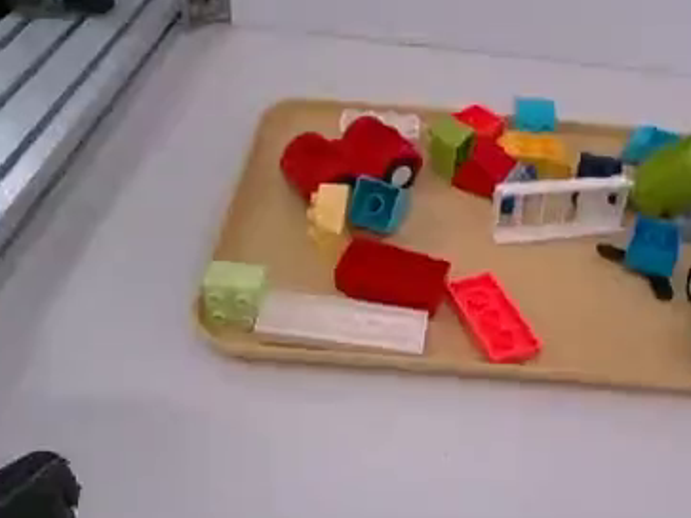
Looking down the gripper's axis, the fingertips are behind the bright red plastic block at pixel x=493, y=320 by 12 in.
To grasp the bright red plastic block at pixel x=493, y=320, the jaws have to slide right.
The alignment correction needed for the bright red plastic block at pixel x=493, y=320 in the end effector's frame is 1 in to the right and 7 in down.
